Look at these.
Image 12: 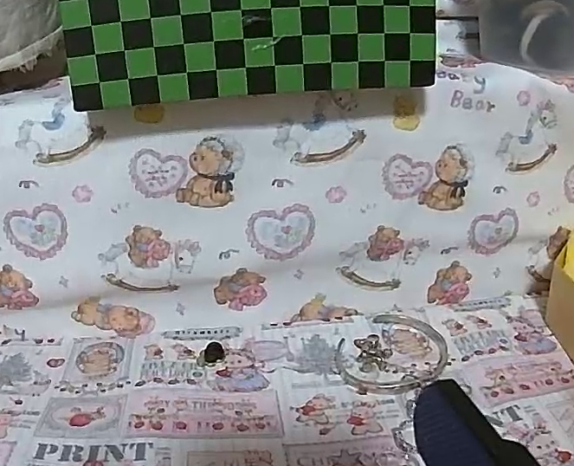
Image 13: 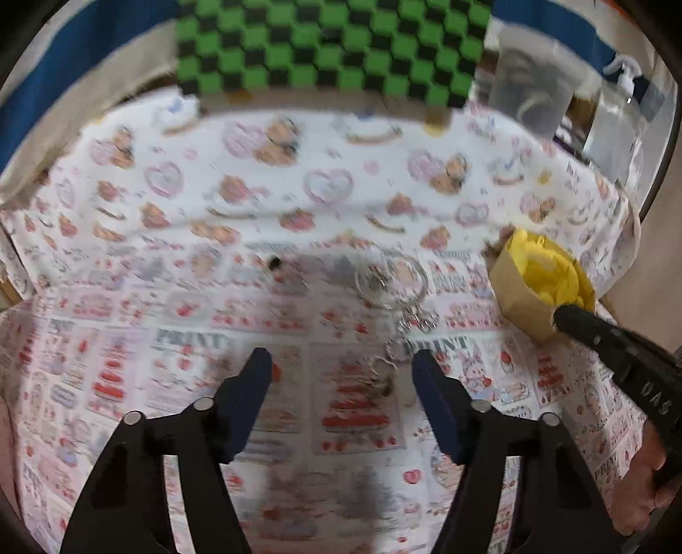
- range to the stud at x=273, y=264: 20.9 cm
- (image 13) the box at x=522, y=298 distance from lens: 18.4 cm
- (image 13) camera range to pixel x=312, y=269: 21.2 cm
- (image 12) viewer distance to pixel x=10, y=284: 27.2 cm
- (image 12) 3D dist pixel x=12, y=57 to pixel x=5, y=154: 6.5 cm
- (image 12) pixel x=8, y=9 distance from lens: 24.6 cm
